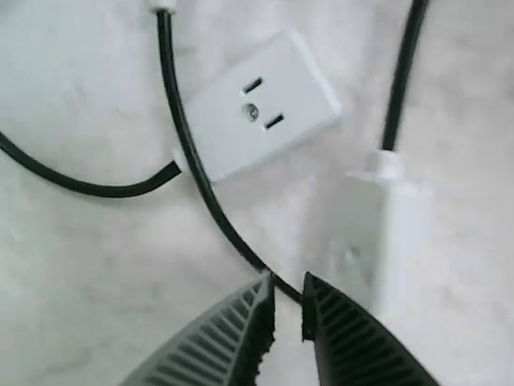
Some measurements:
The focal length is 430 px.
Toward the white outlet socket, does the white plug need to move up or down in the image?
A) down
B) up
B
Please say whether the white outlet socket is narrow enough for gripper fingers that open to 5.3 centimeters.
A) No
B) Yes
B
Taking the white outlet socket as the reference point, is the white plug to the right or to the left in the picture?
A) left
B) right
B
